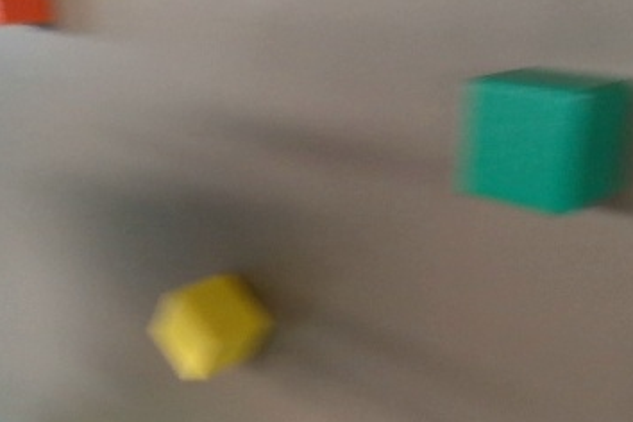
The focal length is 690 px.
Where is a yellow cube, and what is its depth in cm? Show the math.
Pixel: (208, 326)
Endpoints: (160, 349), (256, 301)
Apparent size = sqrt((256 - 160)**2 + (349 - 301)**2) = 107 px
Real size ~ 7.7 cm
Distance = focal length * real size / apparent size = 690 * 7.7 / 107 = 49.7 cm
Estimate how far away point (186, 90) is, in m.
0.480
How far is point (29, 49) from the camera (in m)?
0.616
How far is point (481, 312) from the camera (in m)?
0.364
